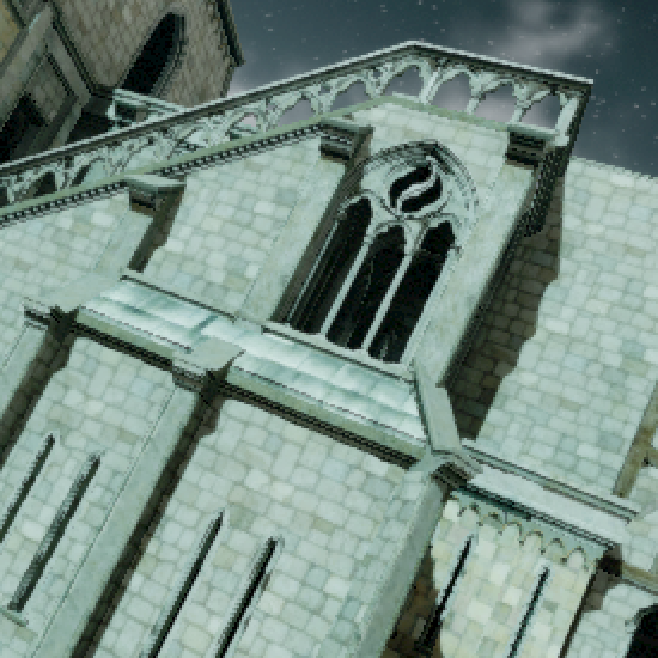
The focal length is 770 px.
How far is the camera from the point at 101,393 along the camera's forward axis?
13073 mm

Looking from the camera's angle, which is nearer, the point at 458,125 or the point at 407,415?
the point at 407,415

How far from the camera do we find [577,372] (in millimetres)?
16189

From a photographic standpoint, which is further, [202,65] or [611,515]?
[202,65]

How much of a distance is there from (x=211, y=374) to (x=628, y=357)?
28.6ft

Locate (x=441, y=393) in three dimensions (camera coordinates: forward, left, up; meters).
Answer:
(13.15, -1.83, -1.15)

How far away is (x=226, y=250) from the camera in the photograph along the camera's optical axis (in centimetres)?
1523

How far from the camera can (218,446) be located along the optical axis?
12.4m

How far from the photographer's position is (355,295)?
2053cm

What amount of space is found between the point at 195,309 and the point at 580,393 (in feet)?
25.7

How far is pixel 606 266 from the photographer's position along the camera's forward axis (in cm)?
1712

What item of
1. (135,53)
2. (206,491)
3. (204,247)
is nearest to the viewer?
(206,491)

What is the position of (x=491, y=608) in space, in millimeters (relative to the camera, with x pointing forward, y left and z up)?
(13999, -2981, -5201)

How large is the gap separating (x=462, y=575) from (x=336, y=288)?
6.84 meters

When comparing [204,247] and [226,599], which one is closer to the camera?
[226,599]

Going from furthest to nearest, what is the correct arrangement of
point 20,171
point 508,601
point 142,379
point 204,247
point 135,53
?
1. point 135,53
2. point 20,171
3. point 204,247
4. point 508,601
5. point 142,379

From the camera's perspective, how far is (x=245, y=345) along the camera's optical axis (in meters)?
13.4

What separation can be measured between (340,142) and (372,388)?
4.94 m

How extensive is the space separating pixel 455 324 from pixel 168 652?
285 inches

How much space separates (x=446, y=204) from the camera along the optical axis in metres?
15.1

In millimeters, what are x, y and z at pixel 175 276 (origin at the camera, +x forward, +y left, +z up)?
(15093, 3038, 975)

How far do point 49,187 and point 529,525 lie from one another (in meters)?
14.0

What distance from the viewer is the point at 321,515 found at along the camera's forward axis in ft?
38.7
